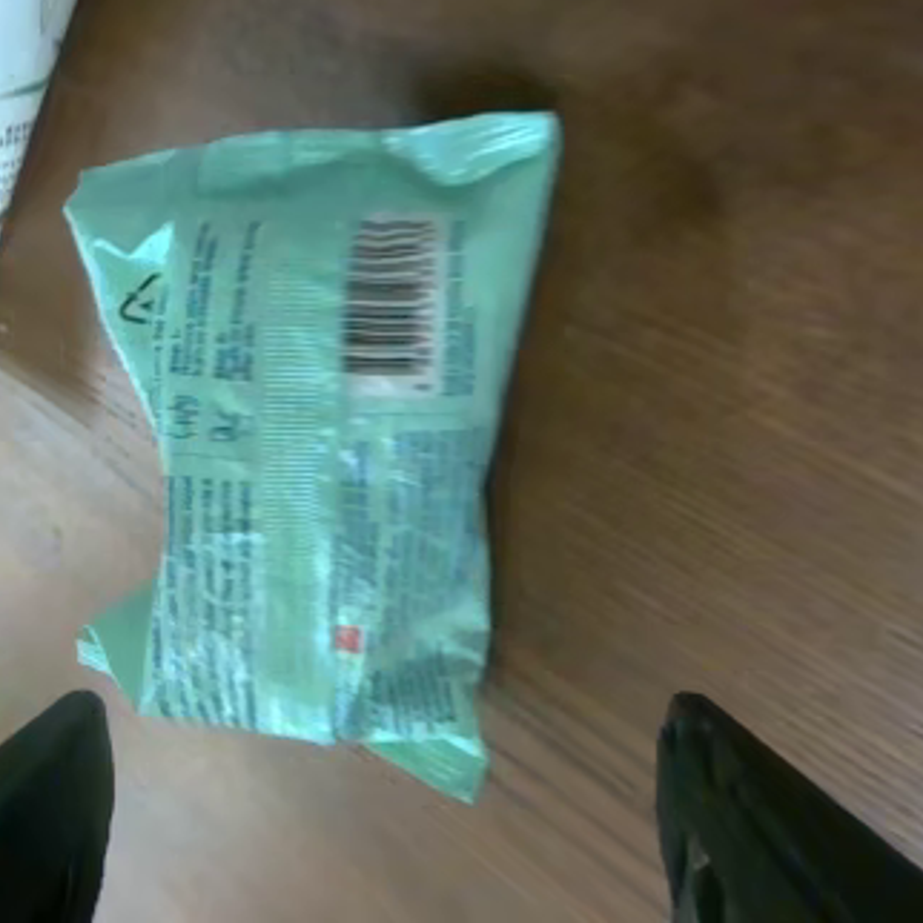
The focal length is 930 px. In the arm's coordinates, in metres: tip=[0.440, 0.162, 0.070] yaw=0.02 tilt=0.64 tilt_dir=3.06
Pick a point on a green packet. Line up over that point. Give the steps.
Green packet: pixel (308, 259)
Where the gripper would land: (654, 484)
Offset right in the image ≈ -0.043 m
Offset up in the image ≈ 0.037 m
Image right, in the arm's axes = (cos(yaw), sin(yaw)) = (cos(0.02), sin(0.02)) = (1.000, 0.020)
Image up, in the arm's axes = (-sin(yaw), cos(yaw)) = (-0.020, 1.000)
Move = offset right × image right + offset up × image up = -0.043 × (1.000, 0.020) + 0.037 × (-0.020, 1.000) = (-0.044, 0.036) m
Goal = tip + move = (0.440, 0.162) + (-0.044, 0.036) = (0.396, 0.198) m
Distance to move = √((-0.044)² + 0.036²) = 0.057 m
Lined up to begin with (within 0.02 m)? 0.057 ≥ 0.02, so no
